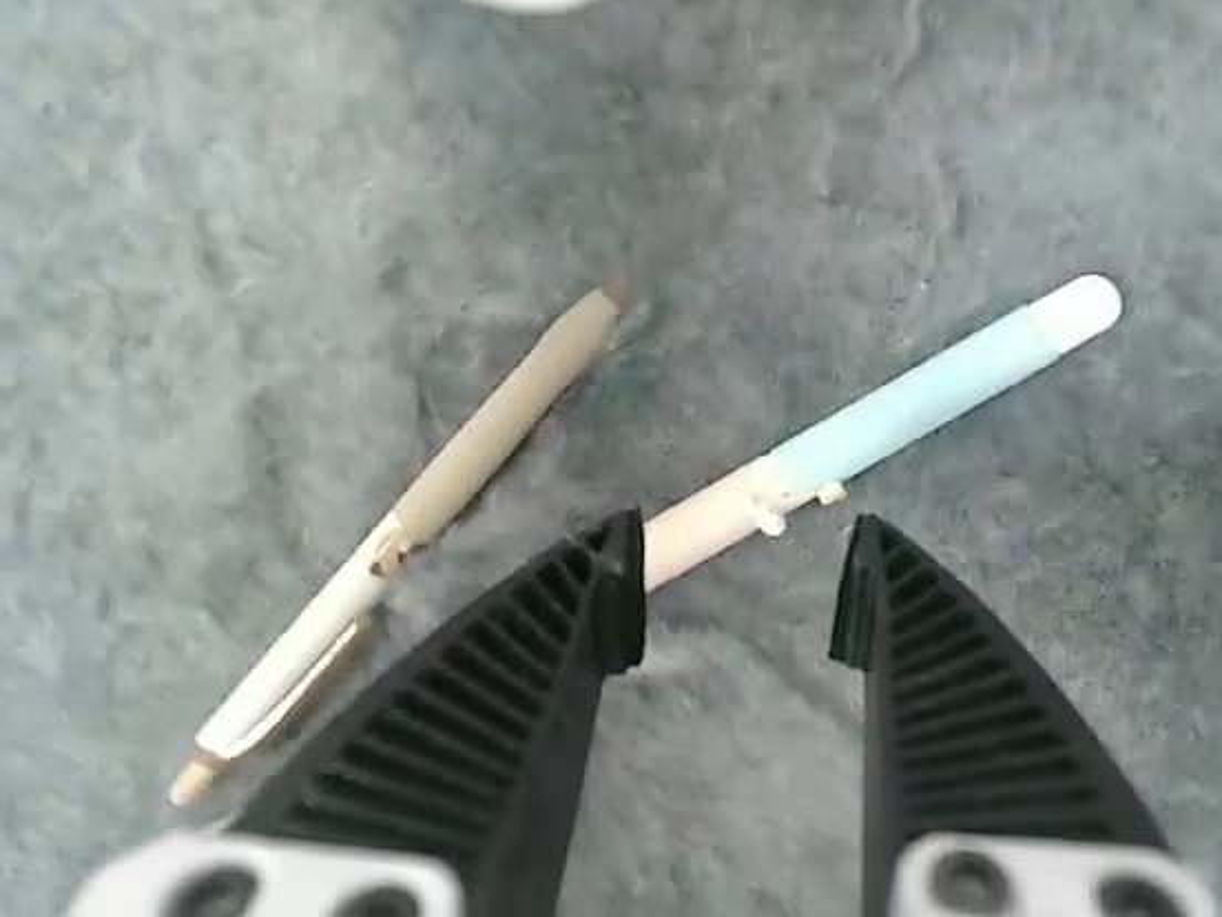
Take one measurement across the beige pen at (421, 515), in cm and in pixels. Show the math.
Real span: about 15.0 cm
Edge pixels: (173, 802), (620, 287)
Span in pixels = sqrt((620 - 173)^2 + (802 - 287)^2) = 682 px
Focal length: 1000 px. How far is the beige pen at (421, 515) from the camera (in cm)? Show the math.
Distance from the camera = focal length * real span / span in pixels = 1000 * 15.0 / 682 = 22.0 cm
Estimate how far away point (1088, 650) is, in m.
0.184
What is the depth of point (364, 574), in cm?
21.6
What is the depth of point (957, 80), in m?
0.207
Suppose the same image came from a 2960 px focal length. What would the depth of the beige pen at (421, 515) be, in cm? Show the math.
Distance from the camera = focal length * real span / span in pixels = 2960 * 15.0 / 682 = 65.1 cm
